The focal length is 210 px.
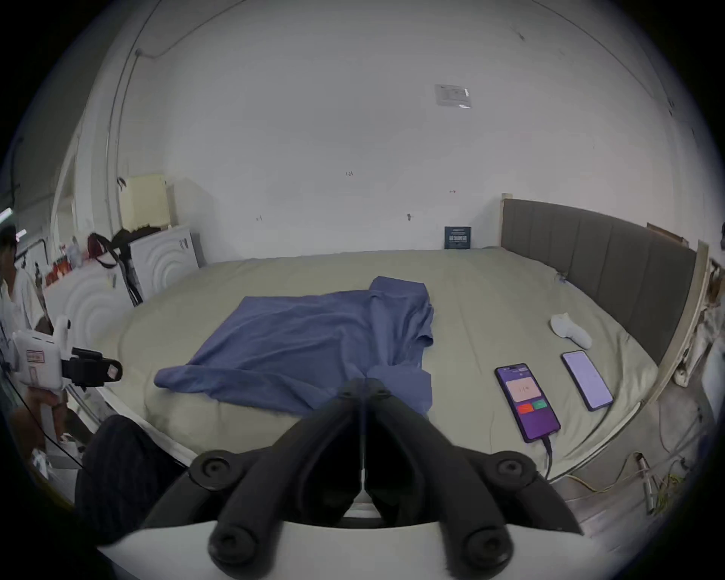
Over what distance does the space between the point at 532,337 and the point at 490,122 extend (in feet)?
4.303

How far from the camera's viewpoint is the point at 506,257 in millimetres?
884

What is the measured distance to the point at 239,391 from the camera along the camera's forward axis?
33.0 centimetres

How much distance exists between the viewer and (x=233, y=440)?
0.241 metres

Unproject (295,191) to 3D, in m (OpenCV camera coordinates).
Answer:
(-0.426, -0.625, 1.218)

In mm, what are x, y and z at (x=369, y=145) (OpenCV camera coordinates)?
(42, -842, 1069)

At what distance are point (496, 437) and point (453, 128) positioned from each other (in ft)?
4.691

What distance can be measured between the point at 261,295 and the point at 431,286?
0.611 metres

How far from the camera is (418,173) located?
1113 millimetres

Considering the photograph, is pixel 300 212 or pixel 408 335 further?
pixel 300 212

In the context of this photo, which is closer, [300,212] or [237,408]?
[237,408]

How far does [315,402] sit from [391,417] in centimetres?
28.0

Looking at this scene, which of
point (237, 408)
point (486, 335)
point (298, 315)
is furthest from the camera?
point (298, 315)

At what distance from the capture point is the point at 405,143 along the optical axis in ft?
3.427

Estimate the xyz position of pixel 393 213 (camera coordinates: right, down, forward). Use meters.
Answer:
(0.186, -0.461, 1.227)

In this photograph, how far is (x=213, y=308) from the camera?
661 millimetres

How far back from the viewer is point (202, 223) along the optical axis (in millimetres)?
1352

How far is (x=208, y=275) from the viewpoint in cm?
105.6

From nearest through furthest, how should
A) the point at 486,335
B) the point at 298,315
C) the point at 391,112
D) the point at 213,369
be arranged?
the point at 213,369, the point at 486,335, the point at 298,315, the point at 391,112

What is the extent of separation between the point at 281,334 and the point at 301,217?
990mm

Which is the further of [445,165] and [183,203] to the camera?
[183,203]

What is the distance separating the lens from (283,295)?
0.724 meters

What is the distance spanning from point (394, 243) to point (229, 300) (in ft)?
3.194
